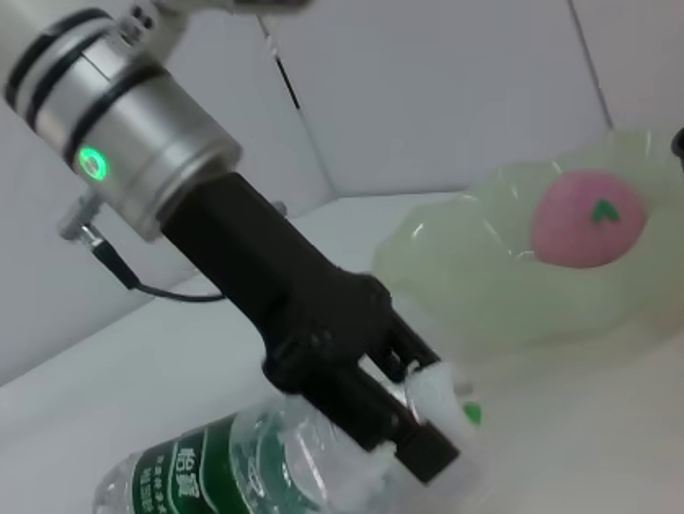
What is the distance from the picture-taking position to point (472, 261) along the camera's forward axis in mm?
630

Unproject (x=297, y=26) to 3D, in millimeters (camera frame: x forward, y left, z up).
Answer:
(979, 44, 227)

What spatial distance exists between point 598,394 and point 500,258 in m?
0.176

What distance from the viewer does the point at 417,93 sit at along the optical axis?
2.890 feet

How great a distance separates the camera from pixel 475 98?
82.3 centimetres

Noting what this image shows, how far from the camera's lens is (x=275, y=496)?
0.388 metres

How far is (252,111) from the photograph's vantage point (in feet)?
3.368

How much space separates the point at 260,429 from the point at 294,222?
64.6cm

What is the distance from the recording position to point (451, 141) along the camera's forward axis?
2.874 ft

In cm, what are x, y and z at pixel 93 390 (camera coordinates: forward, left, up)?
(76.9, 19.5, -10.5)

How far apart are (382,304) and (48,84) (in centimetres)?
15.2

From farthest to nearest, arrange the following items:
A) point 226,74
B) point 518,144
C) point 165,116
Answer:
point 226,74 > point 518,144 > point 165,116

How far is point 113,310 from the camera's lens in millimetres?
962

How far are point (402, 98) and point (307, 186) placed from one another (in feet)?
0.657

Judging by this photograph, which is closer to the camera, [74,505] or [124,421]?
[74,505]

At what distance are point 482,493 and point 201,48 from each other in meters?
0.679

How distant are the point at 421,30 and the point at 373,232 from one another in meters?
0.180

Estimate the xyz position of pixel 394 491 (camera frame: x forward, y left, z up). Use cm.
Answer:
(38.6, -2.0, -9.2)

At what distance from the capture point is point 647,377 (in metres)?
0.461

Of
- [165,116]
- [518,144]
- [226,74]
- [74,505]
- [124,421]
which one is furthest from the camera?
[226,74]

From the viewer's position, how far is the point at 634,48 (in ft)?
2.213

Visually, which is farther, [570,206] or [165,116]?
[570,206]

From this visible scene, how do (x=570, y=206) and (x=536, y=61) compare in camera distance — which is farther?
(x=536, y=61)
